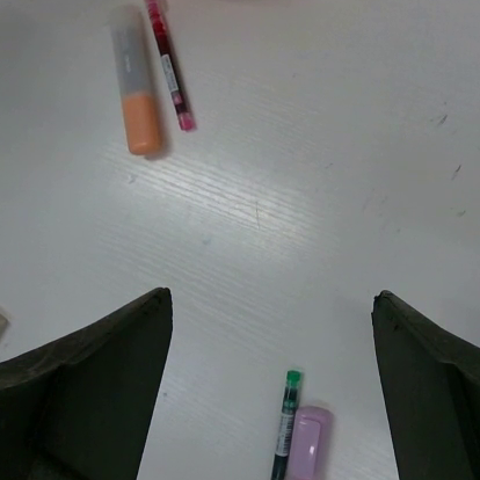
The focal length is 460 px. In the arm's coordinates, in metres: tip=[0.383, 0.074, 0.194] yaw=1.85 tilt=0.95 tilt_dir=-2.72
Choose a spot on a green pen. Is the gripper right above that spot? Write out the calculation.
Green pen: at (290, 407)
Going straight down, the gripper lands at: (330, 285)
Gap right in the picture: about -0.028 m
Gap up in the picture: about -0.086 m
Picture right, in the arm's axes = (cos(yaw), sin(yaw)) = (cos(1.85), sin(1.85)) = (-0.276, 0.961)
Picture up, in the arm's axes = (-sin(yaw), cos(yaw)) = (-0.961, -0.276)
Move = gap right * picture right + gap up * picture up = -0.028 * (-0.276, 0.961) + (-0.086) * (-0.961, -0.276) = (0.090, -0.003) m
Goal = tip + move = (0.383, 0.074) + (0.090, -0.003) = (0.473, 0.071) m
Distance to move = sqrt(0.090^2 + (-0.003)^2) = 0.090 m
Lined up (within 0.02 m)? 0.090 >= 0.02, so no
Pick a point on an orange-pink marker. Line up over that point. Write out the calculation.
Orange-pink marker: at (128, 29)
Going straight down, the gripper lands at: (330, 285)
Gap right in the picture: about -0.155 m
Gap up in the picture: about 0.196 m
Picture right, in the arm's axes = (cos(yaw), sin(yaw)) = (cos(1.85), sin(1.85)) = (-0.276, 0.961)
Picture up, in the arm's axes = (-sin(yaw), cos(yaw)) = (-0.961, -0.276)
Move = gap right * picture right + gap up * picture up = -0.155 * (-0.276, 0.961) + 0.196 * (-0.961, -0.276) = (-0.146, -0.203) m
Goal = tip + move = (0.383, 0.074) + (-0.146, -0.203) = (0.237, -0.129) m
Distance to move = sqrt((-0.146)^2 + (-0.203)^2) = 0.250 m
Lined up before moving (within 0.02 m)? 0.250 >= 0.02, so no
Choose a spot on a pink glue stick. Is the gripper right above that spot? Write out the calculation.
Pink glue stick: at (310, 442)
Going straight down, the gripper lands at: (330, 285)
Gap right in the picture: about -0.013 m
Gap up in the picture: about -0.108 m
Picture right, in the arm's axes = (cos(yaw), sin(yaw)) = (cos(1.85), sin(1.85)) = (-0.276, 0.961)
Picture up, in the arm's axes = (-sin(yaw), cos(yaw)) = (-0.961, -0.276)
Move = gap right * picture right + gap up * picture up = -0.013 * (-0.276, 0.961) + (-0.108) * (-0.961, -0.276) = (0.107, 0.017) m
Goal = tip + move = (0.383, 0.074) + (0.107, 0.017) = (0.490, 0.091) m
Distance to move = sqrt(0.107^2 + 0.017^2) = 0.108 m
Lined up (within 0.02 m)? 0.108 >= 0.02, so no
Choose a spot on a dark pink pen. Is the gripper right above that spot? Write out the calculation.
Dark pink pen: at (183, 114)
Going straight down, the gripper lands at: (330, 285)
Gap right in the picture: about -0.109 m
Gap up in the picture: about 0.128 m
Picture right, in the arm's axes = (cos(yaw), sin(yaw)) = (cos(1.85), sin(1.85)) = (-0.276, 0.961)
Picture up, in the arm's axes = (-sin(yaw), cos(yaw)) = (-0.961, -0.276)
Move = gap right * picture right + gap up * picture up = -0.109 * (-0.276, 0.961) + 0.128 * (-0.961, -0.276) = (-0.093, -0.140) m
Goal = tip + move = (0.383, 0.074) + (-0.093, -0.140) = (0.290, -0.066) m
Distance to move = sqrt((-0.093)^2 + (-0.140)^2) = 0.168 m
Lined up (within 0.02 m)? 0.168 >= 0.02, so no
